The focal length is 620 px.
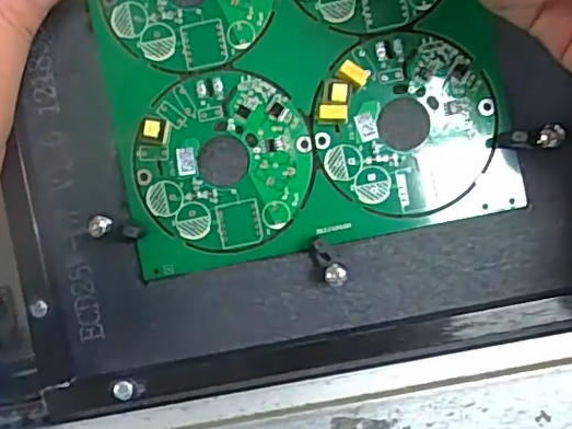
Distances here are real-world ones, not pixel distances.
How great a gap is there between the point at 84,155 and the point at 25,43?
0.050 metres

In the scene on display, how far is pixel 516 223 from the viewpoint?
9.23 inches

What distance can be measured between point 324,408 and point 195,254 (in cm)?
7.4

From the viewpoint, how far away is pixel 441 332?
0.234 m

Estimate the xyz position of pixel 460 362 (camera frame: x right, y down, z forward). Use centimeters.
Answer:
(6.5, 5.5, 23.3)

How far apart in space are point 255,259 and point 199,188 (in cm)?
3.4

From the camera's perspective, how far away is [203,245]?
9.24 inches

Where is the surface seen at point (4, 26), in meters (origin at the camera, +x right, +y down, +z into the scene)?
(-0.087, -0.058, 0.189)

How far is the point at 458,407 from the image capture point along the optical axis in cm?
22.6

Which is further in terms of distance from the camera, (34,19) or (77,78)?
(77,78)

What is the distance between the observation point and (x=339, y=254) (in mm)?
234

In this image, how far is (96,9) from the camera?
23.3 cm

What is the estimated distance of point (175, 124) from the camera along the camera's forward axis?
234 millimetres

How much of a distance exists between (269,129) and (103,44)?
7.1cm

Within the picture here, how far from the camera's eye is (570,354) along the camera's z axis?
0.230 metres

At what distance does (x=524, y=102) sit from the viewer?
0.232 meters

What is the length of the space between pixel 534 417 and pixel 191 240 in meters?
0.139

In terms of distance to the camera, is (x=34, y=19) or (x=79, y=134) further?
(x=79, y=134)

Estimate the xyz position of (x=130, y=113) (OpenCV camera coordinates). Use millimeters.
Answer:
(-59, -38, 233)
